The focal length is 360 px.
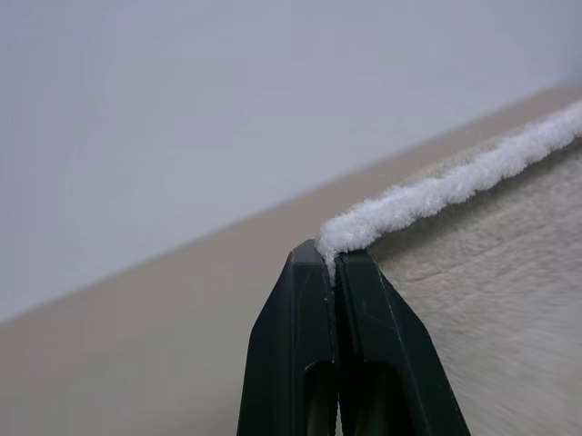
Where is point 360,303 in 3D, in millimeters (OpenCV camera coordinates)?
(13, 16, 68)

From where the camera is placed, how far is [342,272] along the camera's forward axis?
0.252ft

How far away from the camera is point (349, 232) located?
0.281ft

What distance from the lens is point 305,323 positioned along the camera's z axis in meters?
0.065

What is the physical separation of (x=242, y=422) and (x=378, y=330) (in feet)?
0.090

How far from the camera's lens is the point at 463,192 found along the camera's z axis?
3.41 inches

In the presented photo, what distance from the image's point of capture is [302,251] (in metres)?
0.085

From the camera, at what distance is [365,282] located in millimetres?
73

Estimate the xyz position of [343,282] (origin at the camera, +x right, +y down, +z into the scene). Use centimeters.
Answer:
(1.1, 1.3, 7.4)

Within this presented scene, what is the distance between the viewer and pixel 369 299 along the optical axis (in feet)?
0.228

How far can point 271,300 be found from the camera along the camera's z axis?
0.073m

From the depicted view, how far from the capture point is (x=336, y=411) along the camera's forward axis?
0.214 ft

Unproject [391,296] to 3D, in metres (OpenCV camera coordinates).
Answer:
(0.020, 0.015, 0.071)
